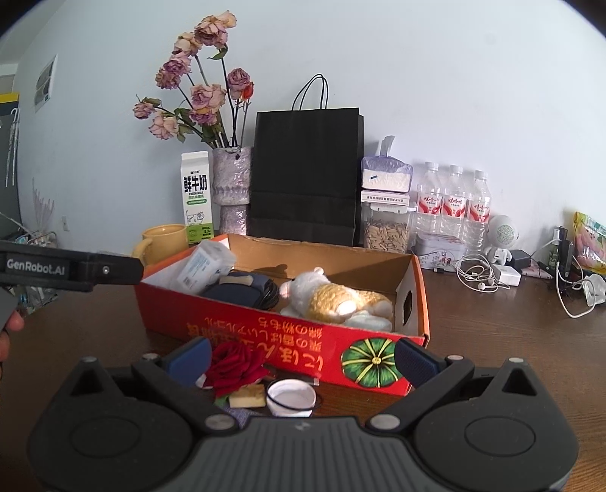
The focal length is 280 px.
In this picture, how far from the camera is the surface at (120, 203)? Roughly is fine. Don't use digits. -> Ninety-seven centimetres.
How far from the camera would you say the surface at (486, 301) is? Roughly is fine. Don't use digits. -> Forty-two centimetres.
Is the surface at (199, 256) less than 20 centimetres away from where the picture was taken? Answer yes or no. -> No.
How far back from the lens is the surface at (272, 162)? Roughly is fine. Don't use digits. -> Sixty-two centimetres.
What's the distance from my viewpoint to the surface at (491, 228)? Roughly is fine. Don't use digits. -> Fifty-six centimetres.
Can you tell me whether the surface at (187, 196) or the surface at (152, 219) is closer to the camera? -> The surface at (187, 196).
